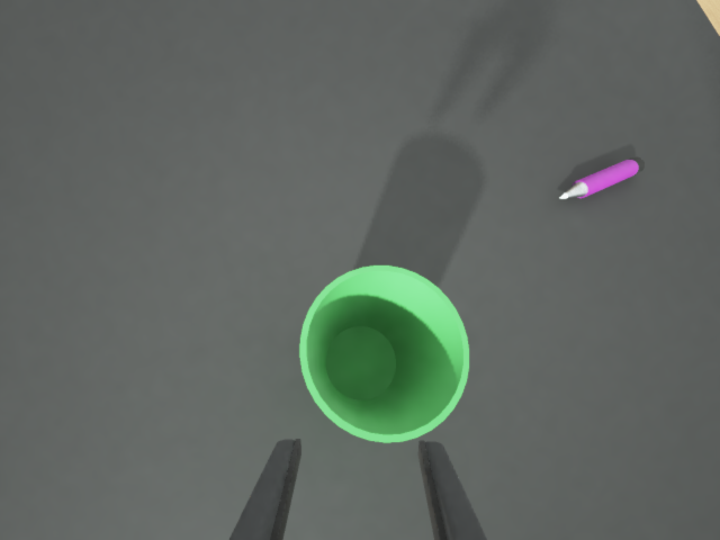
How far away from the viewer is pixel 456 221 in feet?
0.960

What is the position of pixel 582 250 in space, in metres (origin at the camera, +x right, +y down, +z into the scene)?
(0.209, -0.019, 0.301)

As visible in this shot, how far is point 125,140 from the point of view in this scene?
0.900 ft

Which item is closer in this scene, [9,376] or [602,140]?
[9,376]

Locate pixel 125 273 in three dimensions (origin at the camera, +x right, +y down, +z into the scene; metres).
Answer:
(-0.172, 0.003, 0.235)

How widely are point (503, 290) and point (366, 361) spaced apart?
0.441 ft

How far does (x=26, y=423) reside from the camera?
195mm

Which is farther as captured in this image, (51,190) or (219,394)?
(51,190)

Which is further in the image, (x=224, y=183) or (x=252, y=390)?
(x=224, y=183)

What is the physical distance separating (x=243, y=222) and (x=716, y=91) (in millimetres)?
622

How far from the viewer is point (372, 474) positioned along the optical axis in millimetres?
212

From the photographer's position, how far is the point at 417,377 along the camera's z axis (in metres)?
0.195

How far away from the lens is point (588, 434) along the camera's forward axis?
241 millimetres

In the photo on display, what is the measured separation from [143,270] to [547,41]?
52.8 cm

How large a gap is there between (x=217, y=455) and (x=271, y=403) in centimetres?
4.3

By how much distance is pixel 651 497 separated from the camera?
231 millimetres

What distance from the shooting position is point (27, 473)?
0.187 m
